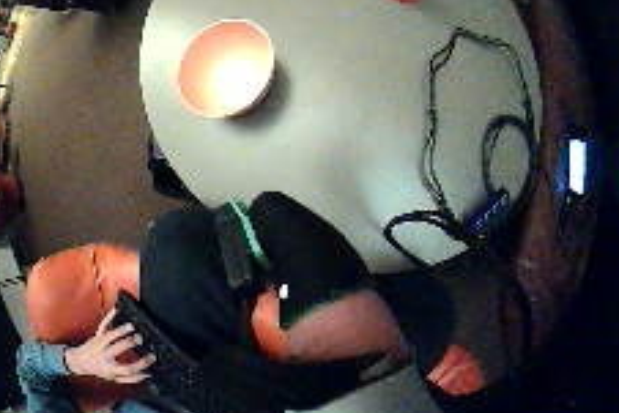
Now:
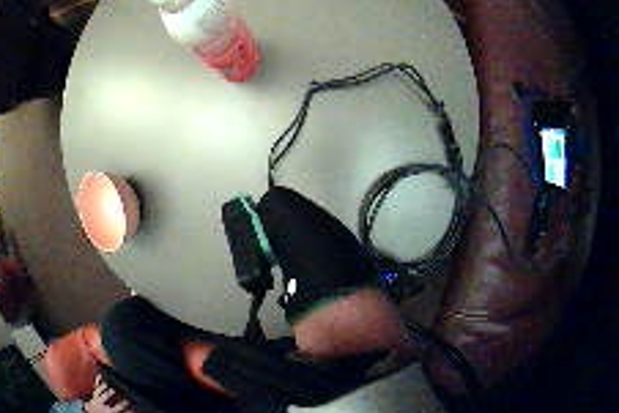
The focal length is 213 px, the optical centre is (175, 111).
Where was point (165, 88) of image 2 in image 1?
out of view
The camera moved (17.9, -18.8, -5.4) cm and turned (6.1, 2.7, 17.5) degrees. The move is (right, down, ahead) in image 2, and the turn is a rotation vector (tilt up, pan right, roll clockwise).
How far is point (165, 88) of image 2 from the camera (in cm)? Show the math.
Same point in image 1: out of view, so can't triangulate
Estimated depth ≈ 36.5 cm
